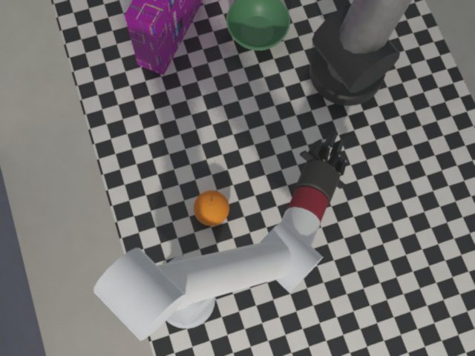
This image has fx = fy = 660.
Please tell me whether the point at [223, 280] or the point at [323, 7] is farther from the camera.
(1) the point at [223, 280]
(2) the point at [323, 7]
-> (2)
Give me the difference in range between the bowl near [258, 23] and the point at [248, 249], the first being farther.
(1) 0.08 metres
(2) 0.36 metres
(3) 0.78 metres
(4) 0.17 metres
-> (2)
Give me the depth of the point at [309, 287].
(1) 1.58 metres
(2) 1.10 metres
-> (2)
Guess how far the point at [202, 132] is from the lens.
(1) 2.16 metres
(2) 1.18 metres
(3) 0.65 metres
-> (2)
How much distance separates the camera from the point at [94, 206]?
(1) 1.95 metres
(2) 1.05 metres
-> (1)
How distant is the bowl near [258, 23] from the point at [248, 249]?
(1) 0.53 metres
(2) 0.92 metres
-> (1)
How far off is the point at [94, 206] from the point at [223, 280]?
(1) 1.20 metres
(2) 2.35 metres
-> (1)
